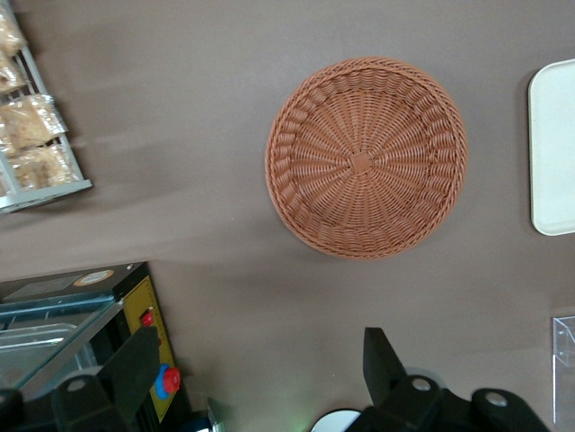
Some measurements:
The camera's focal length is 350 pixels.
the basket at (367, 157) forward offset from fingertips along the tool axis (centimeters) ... 40
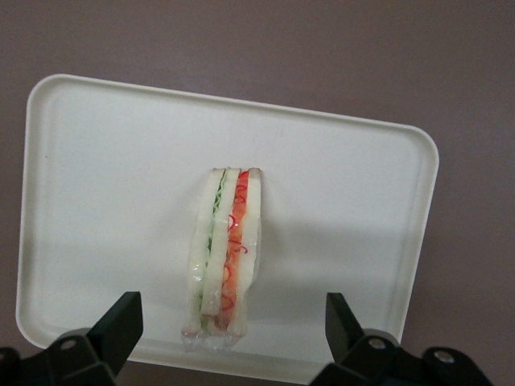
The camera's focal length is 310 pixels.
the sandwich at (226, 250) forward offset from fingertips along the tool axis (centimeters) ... 7
